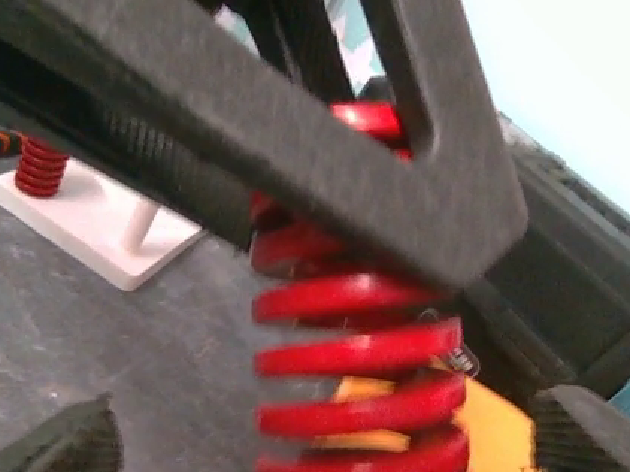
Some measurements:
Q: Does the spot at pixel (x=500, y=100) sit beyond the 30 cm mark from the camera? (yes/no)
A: yes
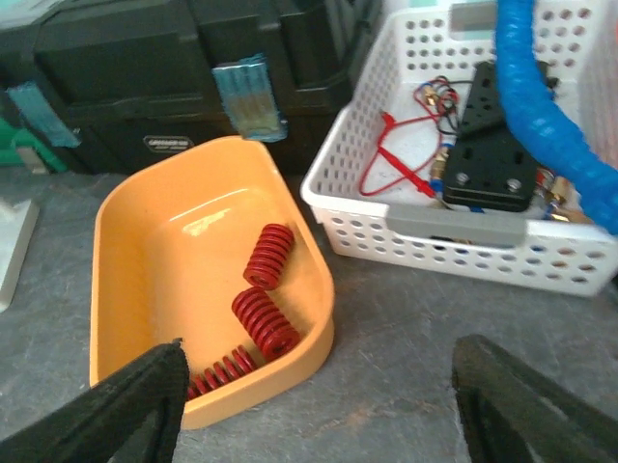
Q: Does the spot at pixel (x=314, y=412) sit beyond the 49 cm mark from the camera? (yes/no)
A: no
